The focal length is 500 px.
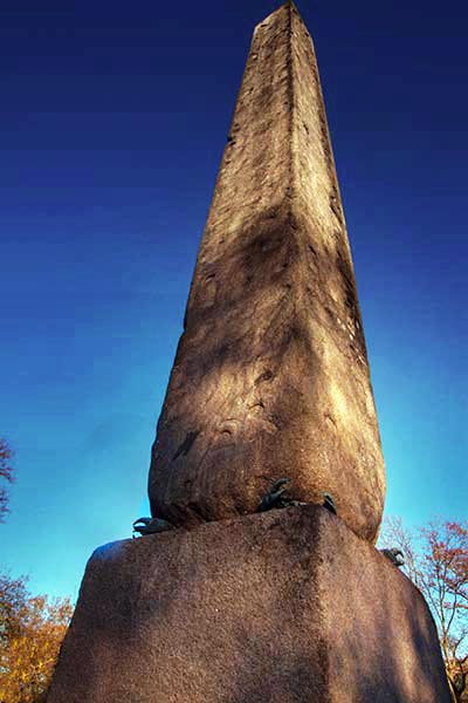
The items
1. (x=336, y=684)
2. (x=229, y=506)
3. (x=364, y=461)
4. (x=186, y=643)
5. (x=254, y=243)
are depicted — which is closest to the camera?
(x=336, y=684)

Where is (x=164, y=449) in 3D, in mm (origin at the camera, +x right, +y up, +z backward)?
(-266, -373, -1896)

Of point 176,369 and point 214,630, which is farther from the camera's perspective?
point 176,369

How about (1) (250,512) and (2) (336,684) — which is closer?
(2) (336,684)

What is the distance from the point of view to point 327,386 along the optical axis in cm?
178

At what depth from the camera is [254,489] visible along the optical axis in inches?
59.2

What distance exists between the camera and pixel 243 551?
131 centimetres

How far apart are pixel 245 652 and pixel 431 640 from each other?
0.95m

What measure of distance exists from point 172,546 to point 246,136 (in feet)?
8.45

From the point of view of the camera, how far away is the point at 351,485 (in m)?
1.68

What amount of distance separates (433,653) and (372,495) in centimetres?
57

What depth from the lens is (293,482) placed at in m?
1.47

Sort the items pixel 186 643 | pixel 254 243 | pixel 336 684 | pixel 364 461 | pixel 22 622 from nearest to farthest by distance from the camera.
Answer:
pixel 336 684 < pixel 186 643 < pixel 364 461 < pixel 254 243 < pixel 22 622

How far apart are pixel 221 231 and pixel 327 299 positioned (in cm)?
80

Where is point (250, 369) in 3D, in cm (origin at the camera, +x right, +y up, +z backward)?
(6, -7, -182)

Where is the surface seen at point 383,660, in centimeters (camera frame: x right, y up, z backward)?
(40, -83, -133)

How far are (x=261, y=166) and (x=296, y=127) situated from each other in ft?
0.99

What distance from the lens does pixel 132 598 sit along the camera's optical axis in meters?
1.48

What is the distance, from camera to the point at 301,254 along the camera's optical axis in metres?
2.12

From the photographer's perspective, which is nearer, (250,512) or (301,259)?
(250,512)

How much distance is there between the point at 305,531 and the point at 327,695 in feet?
1.10

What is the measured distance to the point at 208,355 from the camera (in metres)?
2.06

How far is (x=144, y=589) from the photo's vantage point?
1465 mm
